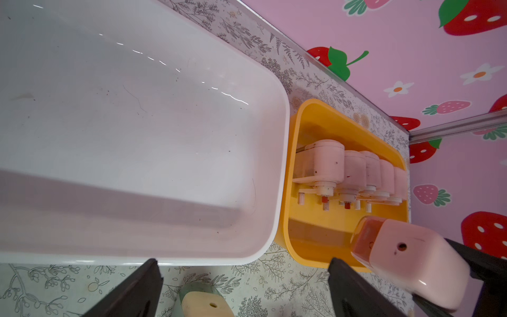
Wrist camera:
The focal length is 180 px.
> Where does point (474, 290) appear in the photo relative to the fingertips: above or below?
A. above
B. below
B
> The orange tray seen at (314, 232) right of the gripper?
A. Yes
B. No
A
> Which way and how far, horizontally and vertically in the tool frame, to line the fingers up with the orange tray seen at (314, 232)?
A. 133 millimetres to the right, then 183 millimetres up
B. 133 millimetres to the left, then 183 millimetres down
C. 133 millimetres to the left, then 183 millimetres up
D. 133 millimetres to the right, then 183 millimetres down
D
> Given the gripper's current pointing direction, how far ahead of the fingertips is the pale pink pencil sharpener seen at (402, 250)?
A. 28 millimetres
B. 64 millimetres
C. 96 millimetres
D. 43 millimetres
B
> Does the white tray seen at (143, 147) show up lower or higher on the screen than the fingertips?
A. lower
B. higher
B
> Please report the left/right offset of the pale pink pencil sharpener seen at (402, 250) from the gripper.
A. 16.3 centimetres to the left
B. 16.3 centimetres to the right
B
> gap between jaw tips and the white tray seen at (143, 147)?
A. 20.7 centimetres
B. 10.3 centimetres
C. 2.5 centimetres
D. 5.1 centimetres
A
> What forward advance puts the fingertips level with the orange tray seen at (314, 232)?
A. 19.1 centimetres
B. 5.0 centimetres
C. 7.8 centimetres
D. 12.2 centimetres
A
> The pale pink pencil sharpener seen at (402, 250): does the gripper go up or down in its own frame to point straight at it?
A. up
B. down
B
